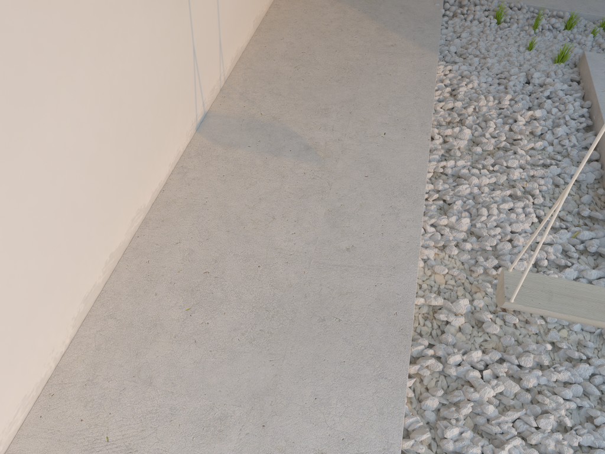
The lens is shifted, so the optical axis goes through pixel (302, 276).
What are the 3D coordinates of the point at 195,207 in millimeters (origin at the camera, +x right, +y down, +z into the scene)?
(-432, -276, 2102)

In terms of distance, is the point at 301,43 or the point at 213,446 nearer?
the point at 213,446

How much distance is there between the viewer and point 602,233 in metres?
2.18

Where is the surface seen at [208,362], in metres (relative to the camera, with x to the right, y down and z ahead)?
(-0.30, 0.27, 1.66)

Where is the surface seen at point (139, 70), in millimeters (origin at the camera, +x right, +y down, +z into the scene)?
(-550, -696, 1761)

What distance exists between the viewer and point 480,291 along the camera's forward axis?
1987 mm

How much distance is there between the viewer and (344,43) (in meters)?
3.05

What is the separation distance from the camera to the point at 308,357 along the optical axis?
1.70 meters

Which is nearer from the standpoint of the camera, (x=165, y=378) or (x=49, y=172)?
(x=49, y=172)

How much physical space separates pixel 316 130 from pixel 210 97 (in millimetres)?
544

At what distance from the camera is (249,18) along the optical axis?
290 centimetres

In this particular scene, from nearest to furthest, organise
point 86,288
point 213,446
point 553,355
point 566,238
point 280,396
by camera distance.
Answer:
1. point 213,446
2. point 280,396
3. point 86,288
4. point 553,355
5. point 566,238

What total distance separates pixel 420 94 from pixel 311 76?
59 cm

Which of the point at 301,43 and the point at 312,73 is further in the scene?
the point at 301,43

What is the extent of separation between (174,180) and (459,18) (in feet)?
7.65

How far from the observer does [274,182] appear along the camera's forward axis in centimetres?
223

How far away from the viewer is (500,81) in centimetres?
293

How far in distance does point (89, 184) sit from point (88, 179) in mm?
19

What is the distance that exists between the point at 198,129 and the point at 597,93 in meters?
2.09

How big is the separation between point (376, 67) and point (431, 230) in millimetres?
1237

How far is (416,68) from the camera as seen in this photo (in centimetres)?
292

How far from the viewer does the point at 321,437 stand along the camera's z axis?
1.53m

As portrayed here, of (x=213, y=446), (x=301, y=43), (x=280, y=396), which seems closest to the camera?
(x=213, y=446)
